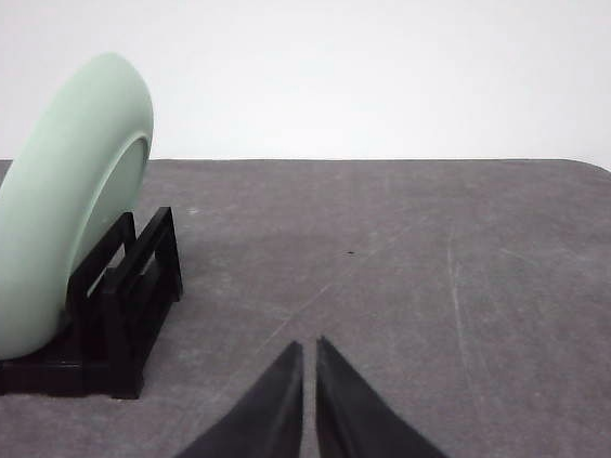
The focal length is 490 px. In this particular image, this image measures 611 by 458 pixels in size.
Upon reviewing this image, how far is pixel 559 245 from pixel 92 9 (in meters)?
0.628

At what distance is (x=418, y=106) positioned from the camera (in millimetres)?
699

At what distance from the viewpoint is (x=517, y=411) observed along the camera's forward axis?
0.289m

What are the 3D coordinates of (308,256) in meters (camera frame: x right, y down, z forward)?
(0.003, 0.026, 0.462)

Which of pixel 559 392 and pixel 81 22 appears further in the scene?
pixel 81 22

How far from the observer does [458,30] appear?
65.8 cm

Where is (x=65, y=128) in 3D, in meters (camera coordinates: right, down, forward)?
(-0.111, -0.047, 0.230)

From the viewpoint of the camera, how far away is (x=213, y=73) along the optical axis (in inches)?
26.78

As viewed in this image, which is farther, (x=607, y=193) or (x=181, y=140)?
(x=181, y=140)

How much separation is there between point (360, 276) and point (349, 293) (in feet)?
0.099

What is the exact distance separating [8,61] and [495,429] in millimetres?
730

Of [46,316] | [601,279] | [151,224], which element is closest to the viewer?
[46,316]

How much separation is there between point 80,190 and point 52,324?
8.4 centimetres

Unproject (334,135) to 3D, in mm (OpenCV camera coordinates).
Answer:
(42, -136, 716)

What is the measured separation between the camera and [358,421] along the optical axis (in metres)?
0.084

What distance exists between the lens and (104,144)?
0.253 metres

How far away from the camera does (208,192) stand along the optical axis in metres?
0.603

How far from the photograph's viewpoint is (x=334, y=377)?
0.102m

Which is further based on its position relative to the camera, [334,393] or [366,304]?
[366,304]

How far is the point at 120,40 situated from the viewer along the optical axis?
0.663 meters

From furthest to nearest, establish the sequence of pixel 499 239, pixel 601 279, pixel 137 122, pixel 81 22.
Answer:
1. pixel 81 22
2. pixel 499 239
3. pixel 601 279
4. pixel 137 122

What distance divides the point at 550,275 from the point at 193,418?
32.4 centimetres

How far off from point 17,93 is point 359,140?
482 millimetres
